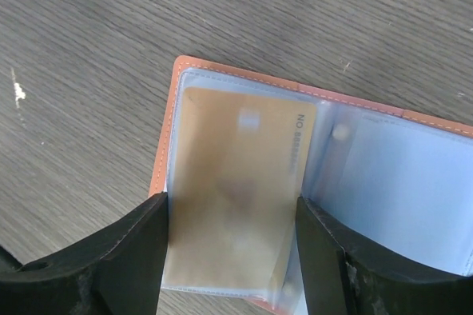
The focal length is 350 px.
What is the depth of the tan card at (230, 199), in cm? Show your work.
Physical size ≈ 8.8 cm
Opposite edges: (214, 294), (249, 94)
Size in the image = √((249 - 214)² + (294 - 94)²) = 203 px
Depth = focal length · physical size / size in the image = 350 · 8.8 / 203 = 15.2 cm
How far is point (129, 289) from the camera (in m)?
0.094
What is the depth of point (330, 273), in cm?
9.4
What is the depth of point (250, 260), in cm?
15.1
